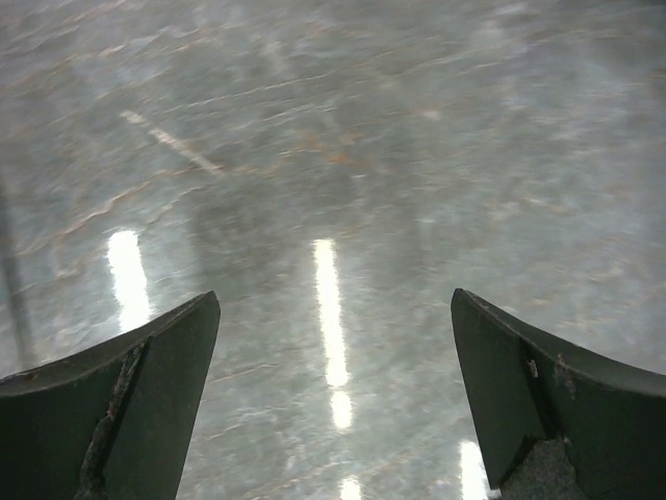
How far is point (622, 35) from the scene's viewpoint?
344 millimetres

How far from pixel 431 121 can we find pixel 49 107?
0.242 m

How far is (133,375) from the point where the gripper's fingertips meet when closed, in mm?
76

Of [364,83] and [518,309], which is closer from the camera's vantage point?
[364,83]

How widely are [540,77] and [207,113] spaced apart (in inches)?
10.19

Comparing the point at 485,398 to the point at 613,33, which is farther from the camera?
the point at 613,33

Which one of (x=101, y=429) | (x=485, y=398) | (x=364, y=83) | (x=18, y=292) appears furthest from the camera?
(x=364, y=83)

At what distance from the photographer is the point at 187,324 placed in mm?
119

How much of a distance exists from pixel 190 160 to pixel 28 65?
97mm

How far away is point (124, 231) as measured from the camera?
245 millimetres

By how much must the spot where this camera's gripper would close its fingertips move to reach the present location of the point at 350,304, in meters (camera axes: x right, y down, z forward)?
(0.010, 0.020, 0.144)

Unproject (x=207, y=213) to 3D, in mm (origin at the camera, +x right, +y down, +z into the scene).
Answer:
(-83, -24, 258)

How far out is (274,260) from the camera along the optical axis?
0.899 feet

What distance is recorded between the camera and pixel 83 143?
9.22 inches

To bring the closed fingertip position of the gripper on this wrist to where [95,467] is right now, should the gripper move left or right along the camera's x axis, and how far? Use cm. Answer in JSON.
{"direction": "left", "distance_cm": 4.3}

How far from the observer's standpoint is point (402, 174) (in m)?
0.296

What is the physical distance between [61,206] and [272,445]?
20.5 centimetres

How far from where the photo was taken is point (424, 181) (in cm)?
30.2

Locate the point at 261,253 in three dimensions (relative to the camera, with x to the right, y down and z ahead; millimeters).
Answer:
(-51, 1, 271)

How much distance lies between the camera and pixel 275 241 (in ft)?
0.895

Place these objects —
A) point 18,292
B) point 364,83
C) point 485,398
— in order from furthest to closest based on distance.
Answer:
point 364,83
point 18,292
point 485,398

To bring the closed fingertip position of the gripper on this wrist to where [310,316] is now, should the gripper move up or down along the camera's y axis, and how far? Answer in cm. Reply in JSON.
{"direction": "down", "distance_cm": 2.6}

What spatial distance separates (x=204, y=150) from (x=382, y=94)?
0.419ft

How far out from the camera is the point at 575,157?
342 mm

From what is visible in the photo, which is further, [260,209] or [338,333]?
[338,333]

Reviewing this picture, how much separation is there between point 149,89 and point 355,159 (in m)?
0.136

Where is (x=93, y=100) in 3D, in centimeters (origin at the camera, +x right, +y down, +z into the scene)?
(-14.2, -8.7, 23.4)
